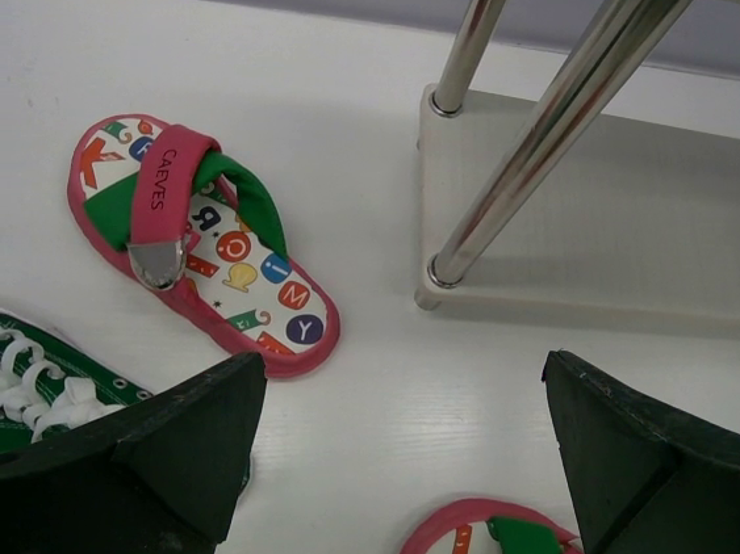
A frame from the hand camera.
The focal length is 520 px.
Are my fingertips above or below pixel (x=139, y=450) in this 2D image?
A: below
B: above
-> B
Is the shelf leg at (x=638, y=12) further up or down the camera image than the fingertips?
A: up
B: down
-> A
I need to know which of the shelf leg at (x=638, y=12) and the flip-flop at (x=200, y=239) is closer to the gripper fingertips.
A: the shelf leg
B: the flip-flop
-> A
